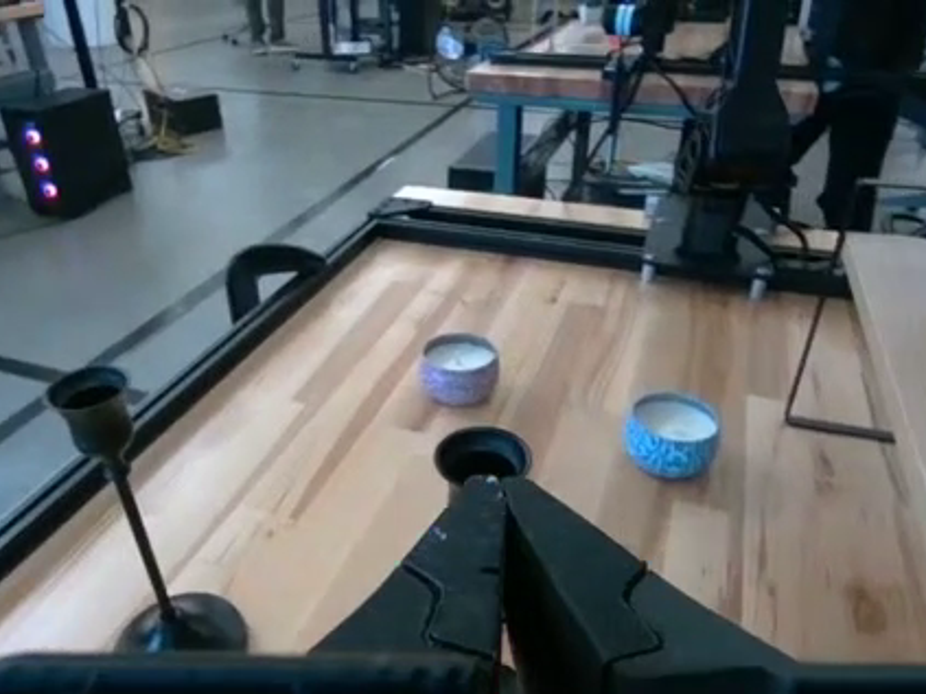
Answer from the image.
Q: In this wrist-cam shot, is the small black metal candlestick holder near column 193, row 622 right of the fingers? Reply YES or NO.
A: NO
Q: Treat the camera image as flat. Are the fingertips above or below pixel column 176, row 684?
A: In the camera image, the fingertips are above pixel column 176, row 684.
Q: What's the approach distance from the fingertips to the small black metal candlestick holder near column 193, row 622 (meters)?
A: Around 0.219 m to go.
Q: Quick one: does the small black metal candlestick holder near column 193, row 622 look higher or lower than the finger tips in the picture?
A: The small black metal candlestick holder near column 193, row 622 is lower in the picture.
